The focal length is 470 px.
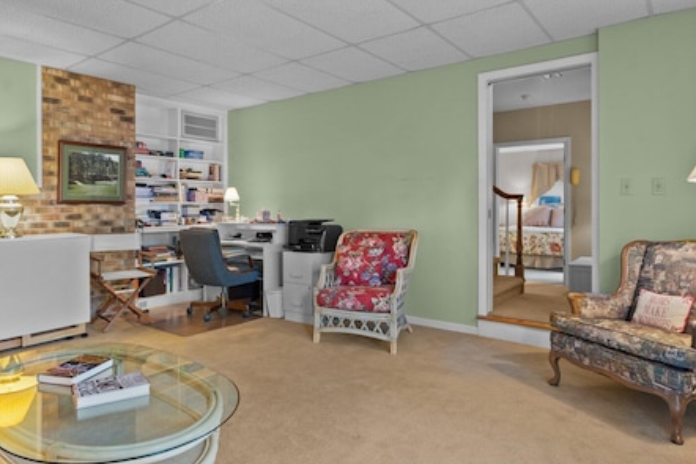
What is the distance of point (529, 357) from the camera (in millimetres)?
3789

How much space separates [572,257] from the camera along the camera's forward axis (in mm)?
7276

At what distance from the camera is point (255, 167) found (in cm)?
593

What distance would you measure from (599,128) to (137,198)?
4520mm

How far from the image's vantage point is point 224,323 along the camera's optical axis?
15.0 ft

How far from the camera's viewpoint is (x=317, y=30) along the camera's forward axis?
350cm

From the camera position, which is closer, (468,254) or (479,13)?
(479,13)

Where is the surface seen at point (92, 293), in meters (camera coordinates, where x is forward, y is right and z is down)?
(4.54, -2.62, 0.63)

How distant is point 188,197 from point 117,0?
311 centimetres

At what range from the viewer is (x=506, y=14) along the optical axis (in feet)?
11.1

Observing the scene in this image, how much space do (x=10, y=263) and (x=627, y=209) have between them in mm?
4705

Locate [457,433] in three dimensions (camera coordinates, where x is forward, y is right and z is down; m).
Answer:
(2.47, 0.54, 1.02)

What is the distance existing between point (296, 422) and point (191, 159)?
13.5ft

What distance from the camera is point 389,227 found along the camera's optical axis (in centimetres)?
491

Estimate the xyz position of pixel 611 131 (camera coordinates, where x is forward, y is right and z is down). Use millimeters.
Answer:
(3711, 1940, -756)

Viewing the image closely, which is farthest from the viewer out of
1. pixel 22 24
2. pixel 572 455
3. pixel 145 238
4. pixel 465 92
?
pixel 145 238

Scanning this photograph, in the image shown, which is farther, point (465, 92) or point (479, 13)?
point (465, 92)

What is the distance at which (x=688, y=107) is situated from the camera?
345 centimetres

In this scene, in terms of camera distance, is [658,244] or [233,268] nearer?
[658,244]

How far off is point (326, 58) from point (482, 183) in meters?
1.79

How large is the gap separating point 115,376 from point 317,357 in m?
1.83

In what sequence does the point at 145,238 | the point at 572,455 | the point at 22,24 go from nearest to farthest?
the point at 572,455, the point at 22,24, the point at 145,238

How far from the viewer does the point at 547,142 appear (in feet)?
23.4
